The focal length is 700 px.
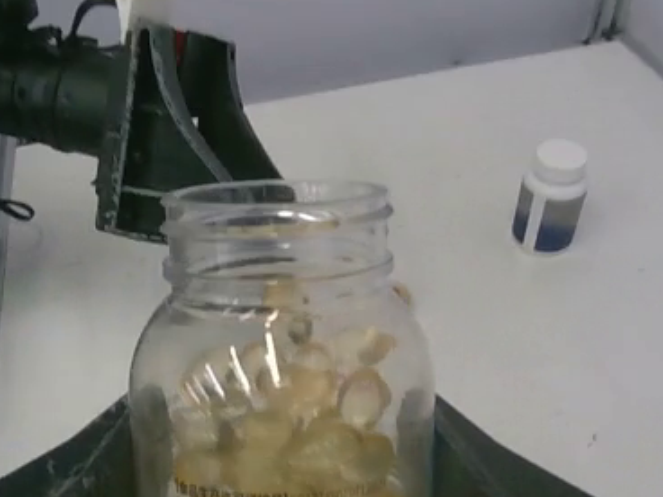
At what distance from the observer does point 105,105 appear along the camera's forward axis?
1.084 feet

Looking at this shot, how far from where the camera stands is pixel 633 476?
1.467 feet

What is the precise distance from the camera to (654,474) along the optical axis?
448mm

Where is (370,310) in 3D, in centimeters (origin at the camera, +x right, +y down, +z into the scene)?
(0.6, 0.9, 10.5)

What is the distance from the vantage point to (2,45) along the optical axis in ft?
1.16

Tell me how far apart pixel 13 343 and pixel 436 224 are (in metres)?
0.37

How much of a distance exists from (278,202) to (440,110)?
0.70 metres

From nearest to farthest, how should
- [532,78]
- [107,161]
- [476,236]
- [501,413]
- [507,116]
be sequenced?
[107,161]
[501,413]
[476,236]
[507,116]
[532,78]

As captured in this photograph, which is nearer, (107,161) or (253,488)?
(253,488)

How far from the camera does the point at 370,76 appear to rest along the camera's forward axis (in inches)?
35.78

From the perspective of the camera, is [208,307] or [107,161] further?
[107,161]

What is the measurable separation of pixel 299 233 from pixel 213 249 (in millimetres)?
12

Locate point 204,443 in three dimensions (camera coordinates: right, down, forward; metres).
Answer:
(-0.018, 0.028, 0.097)

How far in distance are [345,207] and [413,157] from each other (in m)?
0.63

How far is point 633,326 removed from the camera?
543 mm

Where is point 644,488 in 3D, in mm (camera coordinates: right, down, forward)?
(199, 153, 441)

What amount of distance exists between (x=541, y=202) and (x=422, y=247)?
0.10 metres

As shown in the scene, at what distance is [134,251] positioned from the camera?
62.5 cm

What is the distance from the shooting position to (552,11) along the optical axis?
91.6cm

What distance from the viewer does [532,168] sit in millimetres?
579

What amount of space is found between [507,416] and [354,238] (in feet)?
1.37

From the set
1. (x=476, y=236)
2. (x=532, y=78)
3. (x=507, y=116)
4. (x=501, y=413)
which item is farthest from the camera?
(x=532, y=78)

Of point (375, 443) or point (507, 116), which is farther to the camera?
point (507, 116)
